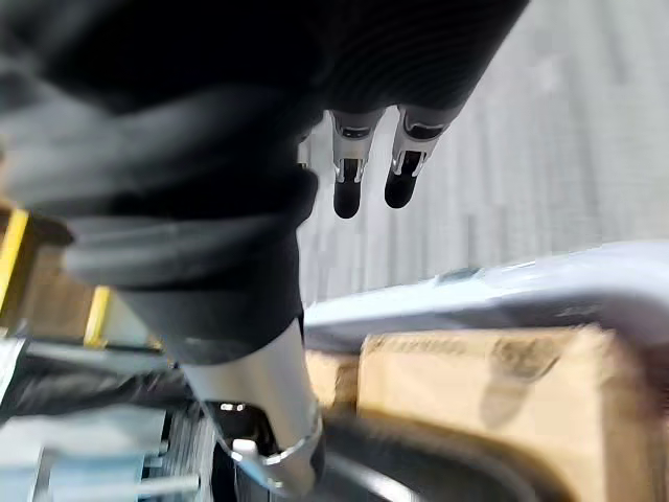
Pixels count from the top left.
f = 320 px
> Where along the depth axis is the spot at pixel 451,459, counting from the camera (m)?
0.192
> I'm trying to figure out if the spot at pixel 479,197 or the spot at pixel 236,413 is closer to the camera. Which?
spot at pixel 236,413
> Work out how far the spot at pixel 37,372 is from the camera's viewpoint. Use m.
1.171
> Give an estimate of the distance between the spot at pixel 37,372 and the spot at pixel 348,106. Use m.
1.595
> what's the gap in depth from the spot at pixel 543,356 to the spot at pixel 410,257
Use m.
0.609
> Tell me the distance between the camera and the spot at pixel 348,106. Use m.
0.080
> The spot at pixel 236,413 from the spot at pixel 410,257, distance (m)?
0.739
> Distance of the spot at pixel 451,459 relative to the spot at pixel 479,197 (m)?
0.591
